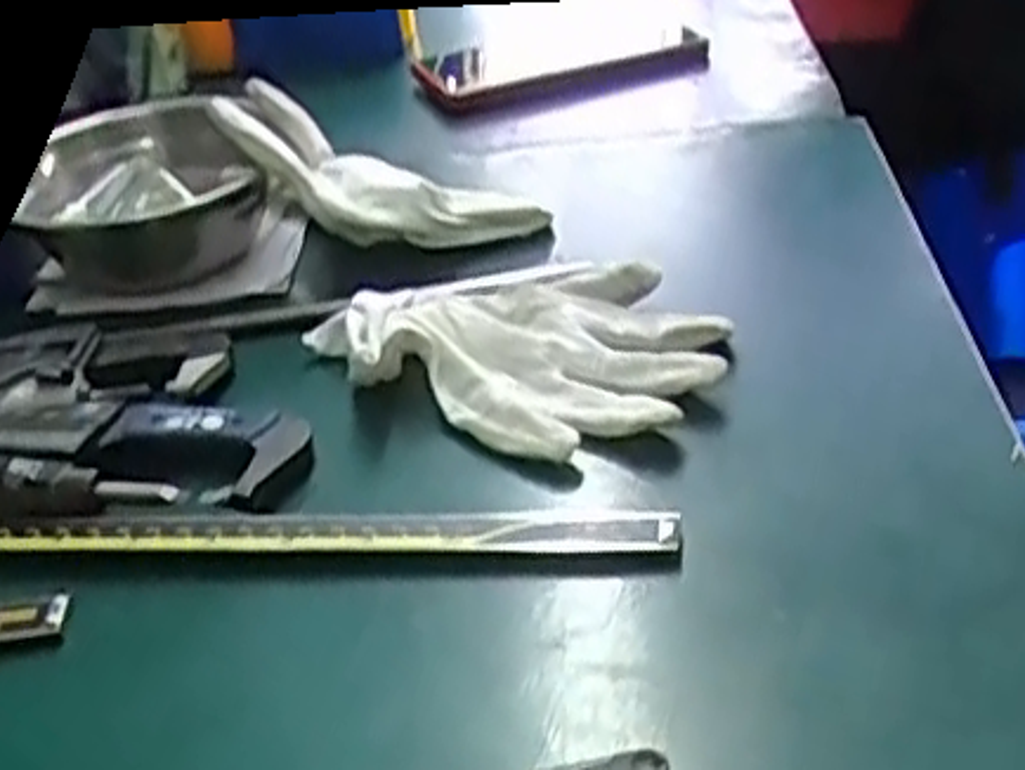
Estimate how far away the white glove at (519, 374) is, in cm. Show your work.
Endpoints: (347, 376), (734, 330)
Real span ≈ 14.3 cm
Span in pixels = √((734 - 347)² + (376 - 330)²) = 390 px
Focal length ≈ 1350 px
Depth = focal length · real span / span in pixels = 1350 · 14.3 / 390 = 49.5 cm
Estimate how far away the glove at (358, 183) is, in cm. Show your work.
Endpoints: (209, 97), (522, 237)
Real span ≈ 14.6 cm
Span in pixels = √((522 - 209)² + (237 - 97)²) = 343 px
Depth = focal length · real span / span in pixels = 1350 · 14.6 / 343 = 57.5 cm
